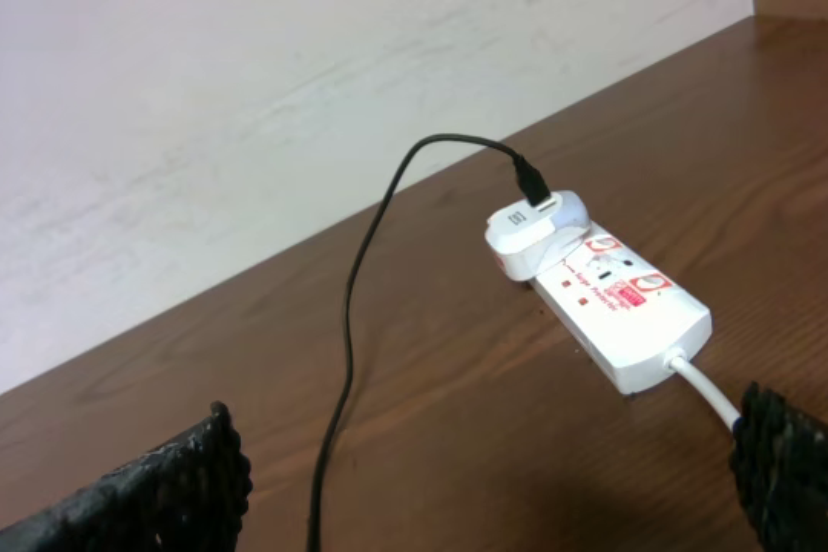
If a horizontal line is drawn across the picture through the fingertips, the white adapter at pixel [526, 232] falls above it.
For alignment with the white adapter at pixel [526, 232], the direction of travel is right.
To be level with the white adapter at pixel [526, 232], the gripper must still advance 9.2 in.
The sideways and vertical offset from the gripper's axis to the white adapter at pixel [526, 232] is 1.2 in right and 1.5 in down.
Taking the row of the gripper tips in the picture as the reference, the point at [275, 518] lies below it.
